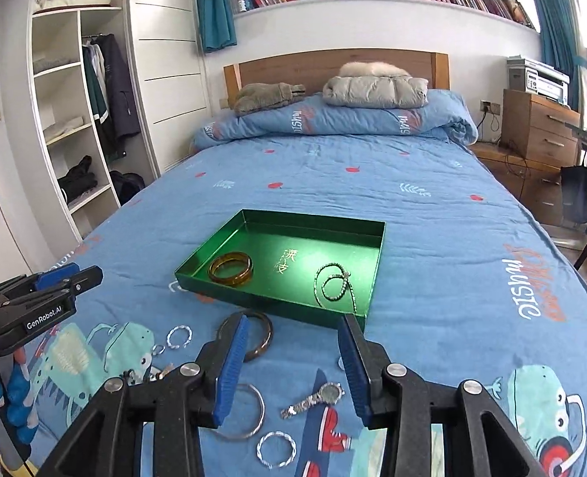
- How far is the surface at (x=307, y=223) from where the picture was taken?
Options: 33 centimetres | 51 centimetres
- 51 centimetres
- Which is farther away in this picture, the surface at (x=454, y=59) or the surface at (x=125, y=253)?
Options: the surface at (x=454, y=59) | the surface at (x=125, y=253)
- the surface at (x=454, y=59)
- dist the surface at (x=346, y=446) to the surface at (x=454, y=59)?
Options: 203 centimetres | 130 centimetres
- 203 centimetres
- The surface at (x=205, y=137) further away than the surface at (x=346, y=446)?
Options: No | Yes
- Yes
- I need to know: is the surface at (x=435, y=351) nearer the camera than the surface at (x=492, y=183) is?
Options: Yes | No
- Yes
